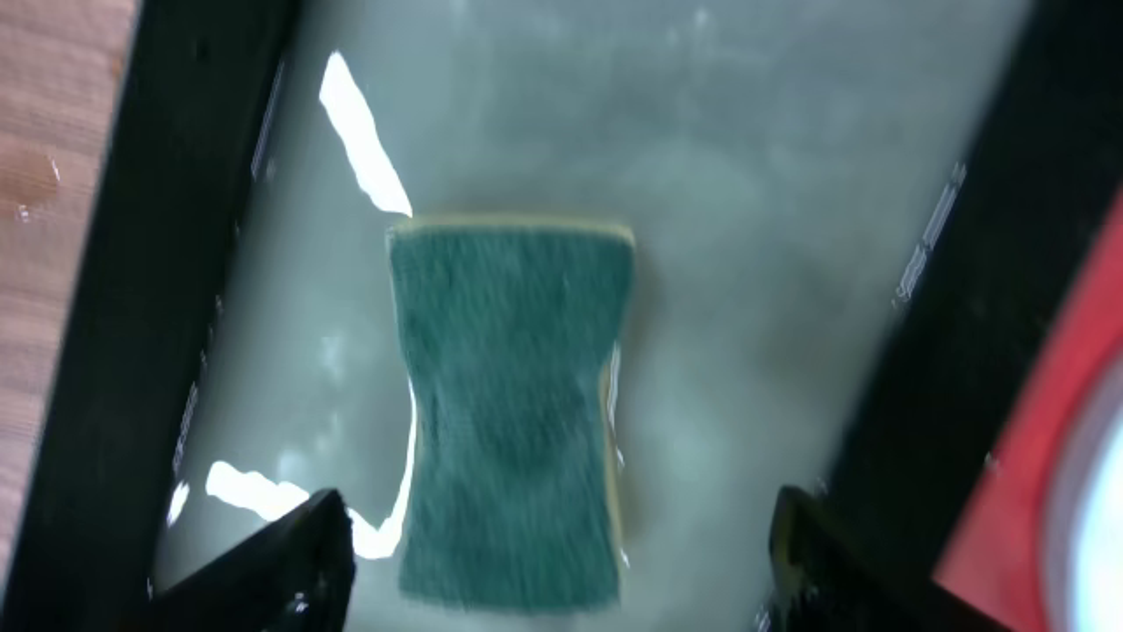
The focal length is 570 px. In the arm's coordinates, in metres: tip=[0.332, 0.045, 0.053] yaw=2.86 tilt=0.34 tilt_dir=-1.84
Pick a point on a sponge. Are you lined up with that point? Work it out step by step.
Sponge: pixel (513, 288)
Where the gripper would land: (558, 448)
Error right in the picture ≈ -0.011 m
Error up in the picture ≈ 0.037 m
Picture right, in the arm's axes = (cos(yaw), sin(yaw)) = (cos(2.86), sin(2.86)) = (-0.961, 0.278)
Picture up, in the arm's axes = (-sin(yaw), cos(yaw)) = (-0.278, -0.961)
Move = error right × picture right + error up × picture up = -0.011 × (-0.961, 0.278) + 0.037 × (-0.278, -0.961) = (0.000, -0.039) m
Goal = tip + move = (0.332, 0.045) + (0.000, -0.039) = (0.332, 0.006) m
Distance to move = √(0.000² + (-0.039)²) = 0.039 m
Lined up (within 0.02 m)? 0.039 ≥ 0.02, so no
